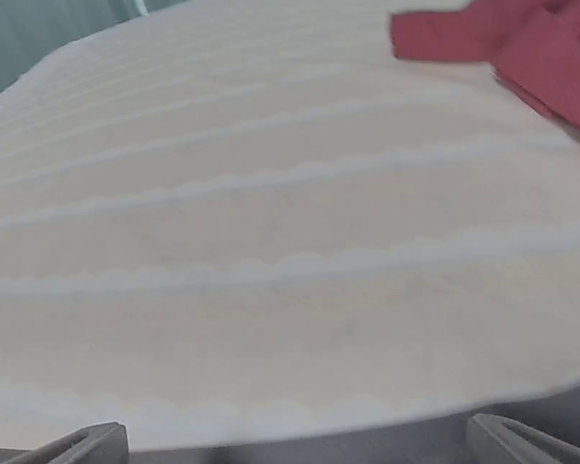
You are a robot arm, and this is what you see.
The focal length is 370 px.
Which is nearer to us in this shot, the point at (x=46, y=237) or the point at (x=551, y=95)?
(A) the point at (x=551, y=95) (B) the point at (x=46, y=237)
(A)
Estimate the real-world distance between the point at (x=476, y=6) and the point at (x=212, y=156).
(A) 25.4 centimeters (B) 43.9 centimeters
(A)
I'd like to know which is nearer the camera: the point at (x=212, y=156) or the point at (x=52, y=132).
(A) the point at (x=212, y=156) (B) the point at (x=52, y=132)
(A)
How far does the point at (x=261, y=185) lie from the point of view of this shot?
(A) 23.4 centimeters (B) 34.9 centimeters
(A)
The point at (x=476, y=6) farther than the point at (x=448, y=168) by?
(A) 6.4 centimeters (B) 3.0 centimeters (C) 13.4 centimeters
(A)
